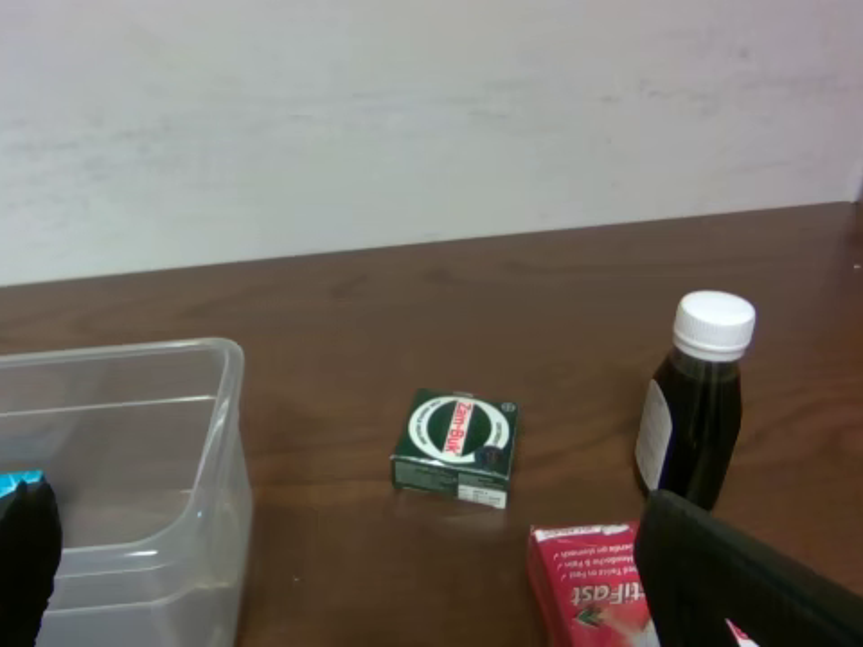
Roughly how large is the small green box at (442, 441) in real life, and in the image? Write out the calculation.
True size ≈ 6.0 cm
Edge pixels: (402, 434), (513, 456)
Size in the image = sqrt((513 - 402)^2 + (456 - 434)^2) = 113 px
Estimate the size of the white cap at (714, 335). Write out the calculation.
True size ≈ 3.1 cm
Edge pixels: (714, 292), (714, 360)
Size in the image = 360 - 292 = 68 px
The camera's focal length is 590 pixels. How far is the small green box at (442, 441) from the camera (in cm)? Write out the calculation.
Depth = focal length * true size / size in the image = 590 * 6.0 / 113 = 31.3 cm
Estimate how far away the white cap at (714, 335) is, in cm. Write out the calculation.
Depth = focal length * true size / size in the image = 590 * 3.1 / 68 = 26.9 cm
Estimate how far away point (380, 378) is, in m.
0.414
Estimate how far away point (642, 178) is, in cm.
58.7
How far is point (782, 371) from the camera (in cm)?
38.0
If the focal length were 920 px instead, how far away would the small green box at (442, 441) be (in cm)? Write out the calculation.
Depth = focal length * true size / size in the image = 920 * 6.0 / 113 = 48.8 cm
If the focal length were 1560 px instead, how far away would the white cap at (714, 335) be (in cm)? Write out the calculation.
Depth = focal length * true size / size in the image = 1560 * 3.1 / 68 = 71.1 cm
